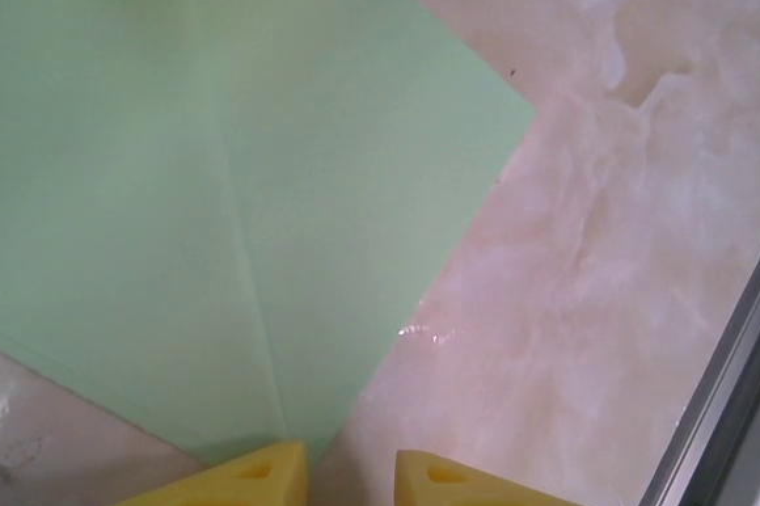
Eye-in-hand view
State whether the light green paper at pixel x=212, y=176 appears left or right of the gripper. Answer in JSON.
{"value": "left"}
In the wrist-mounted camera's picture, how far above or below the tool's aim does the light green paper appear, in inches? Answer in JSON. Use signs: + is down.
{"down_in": -1.9}
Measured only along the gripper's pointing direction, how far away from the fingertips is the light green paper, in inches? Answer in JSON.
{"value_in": 0.8}
